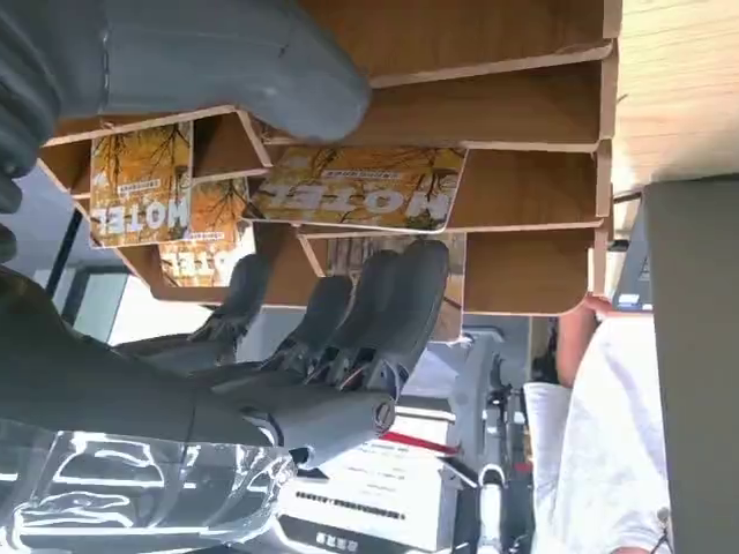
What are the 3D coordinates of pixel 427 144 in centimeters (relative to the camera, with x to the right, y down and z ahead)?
(1.6, -3.7, 14.2)

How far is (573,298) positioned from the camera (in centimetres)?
16.8

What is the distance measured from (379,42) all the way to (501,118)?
4.0cm

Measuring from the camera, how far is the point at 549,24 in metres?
0.121

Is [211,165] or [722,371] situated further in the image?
[722,371]

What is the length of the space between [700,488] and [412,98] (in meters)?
0.195

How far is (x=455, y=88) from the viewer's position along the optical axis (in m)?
0.148

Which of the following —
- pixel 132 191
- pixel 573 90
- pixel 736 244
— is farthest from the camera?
pixel 736 244

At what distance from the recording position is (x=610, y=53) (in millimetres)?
116

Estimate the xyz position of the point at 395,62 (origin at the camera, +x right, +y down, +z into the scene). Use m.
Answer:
(0.007, -0.057, 0.132)

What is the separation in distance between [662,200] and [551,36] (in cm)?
24.3

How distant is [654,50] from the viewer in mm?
232

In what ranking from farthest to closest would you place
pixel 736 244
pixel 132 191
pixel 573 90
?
1. pixel 736 244
2. pixel 132 191
3. pixel 573 90

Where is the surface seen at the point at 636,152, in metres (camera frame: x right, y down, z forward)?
(0.162, -0.075, 0.307)

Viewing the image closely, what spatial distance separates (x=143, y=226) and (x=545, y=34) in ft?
0.478

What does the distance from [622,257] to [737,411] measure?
0.215 meters

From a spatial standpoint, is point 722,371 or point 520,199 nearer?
point 520,199

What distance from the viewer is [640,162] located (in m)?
0.316

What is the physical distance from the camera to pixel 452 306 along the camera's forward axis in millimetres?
178

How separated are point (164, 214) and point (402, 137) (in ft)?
0.303

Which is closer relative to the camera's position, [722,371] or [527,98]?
[527,98]

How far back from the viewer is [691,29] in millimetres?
219

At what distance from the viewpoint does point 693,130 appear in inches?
11.15
